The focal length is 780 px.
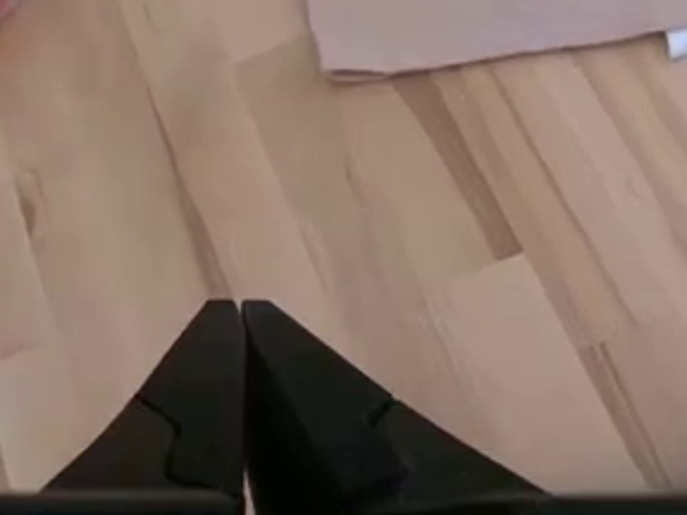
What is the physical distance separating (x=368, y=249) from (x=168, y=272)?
0.339 feet

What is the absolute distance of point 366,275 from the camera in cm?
39.5

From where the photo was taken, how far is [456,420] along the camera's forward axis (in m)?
0.381

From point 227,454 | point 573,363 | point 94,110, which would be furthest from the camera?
point 94,110

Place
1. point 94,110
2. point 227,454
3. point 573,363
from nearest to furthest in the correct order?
point 227,454 < point 573,363 < point 94,110

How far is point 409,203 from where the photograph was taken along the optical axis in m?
0.400

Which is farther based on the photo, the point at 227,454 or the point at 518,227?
the point at 518,227

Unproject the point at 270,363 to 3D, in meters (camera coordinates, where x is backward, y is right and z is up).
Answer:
(-0.086, -0.008, -0.012)

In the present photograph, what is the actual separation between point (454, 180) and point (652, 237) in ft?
0.297

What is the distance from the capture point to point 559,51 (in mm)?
412

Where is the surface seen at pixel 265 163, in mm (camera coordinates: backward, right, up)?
(-408, -42, 50)

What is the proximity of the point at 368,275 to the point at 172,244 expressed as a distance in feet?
0.334

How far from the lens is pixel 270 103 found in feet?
1.359

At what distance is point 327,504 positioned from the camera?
70 millimetres

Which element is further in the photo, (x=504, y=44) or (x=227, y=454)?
(x=504, y=44)

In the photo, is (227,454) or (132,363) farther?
(132,363)

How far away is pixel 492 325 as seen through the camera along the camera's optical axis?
0.388 metres

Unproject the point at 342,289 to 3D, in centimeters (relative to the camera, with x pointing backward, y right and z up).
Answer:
(-39.4, -0.2, -1.6)

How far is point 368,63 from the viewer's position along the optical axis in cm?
40.9

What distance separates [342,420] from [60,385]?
353 mm

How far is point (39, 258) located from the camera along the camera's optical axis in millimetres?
402

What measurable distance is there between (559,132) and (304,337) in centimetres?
33.7

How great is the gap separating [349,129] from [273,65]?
56 millimetres
